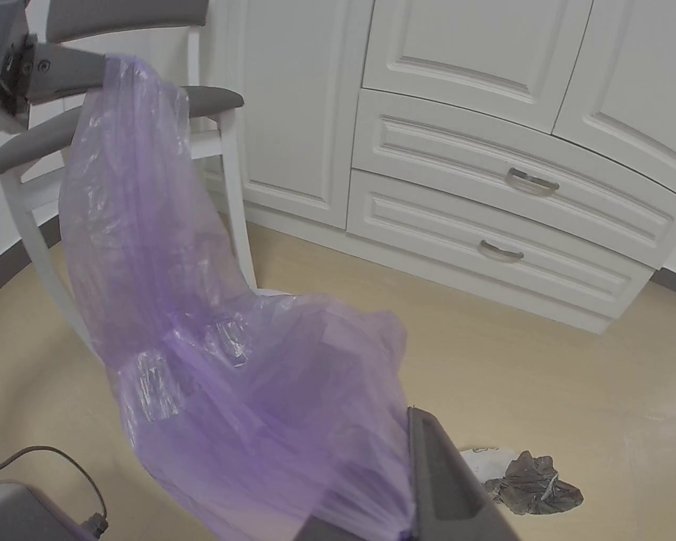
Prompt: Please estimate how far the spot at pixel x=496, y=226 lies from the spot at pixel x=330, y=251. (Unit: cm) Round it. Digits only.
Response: 47

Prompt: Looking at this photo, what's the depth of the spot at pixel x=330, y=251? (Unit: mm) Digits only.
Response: 823

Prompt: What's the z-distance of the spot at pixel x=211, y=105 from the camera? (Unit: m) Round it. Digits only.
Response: 0.34

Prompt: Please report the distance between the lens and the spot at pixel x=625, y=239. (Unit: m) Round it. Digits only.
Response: 0.39

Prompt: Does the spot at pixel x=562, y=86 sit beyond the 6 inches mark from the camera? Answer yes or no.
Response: yes

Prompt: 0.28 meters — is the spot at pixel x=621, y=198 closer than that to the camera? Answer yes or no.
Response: no

